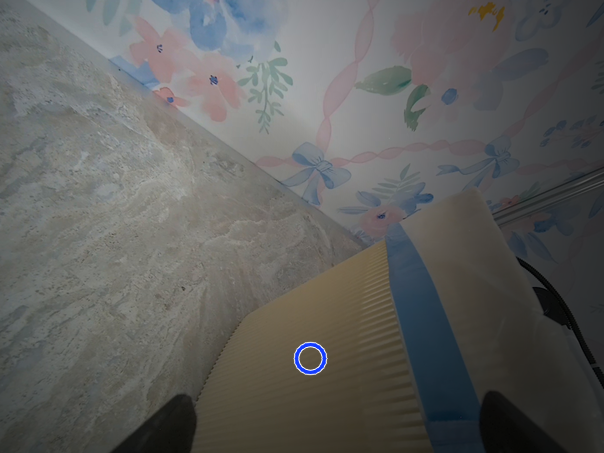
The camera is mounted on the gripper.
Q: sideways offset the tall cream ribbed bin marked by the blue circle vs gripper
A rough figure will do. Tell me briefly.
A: Estimate: 2 cm left.
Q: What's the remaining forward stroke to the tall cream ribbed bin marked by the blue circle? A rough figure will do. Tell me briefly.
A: 10 cm more.
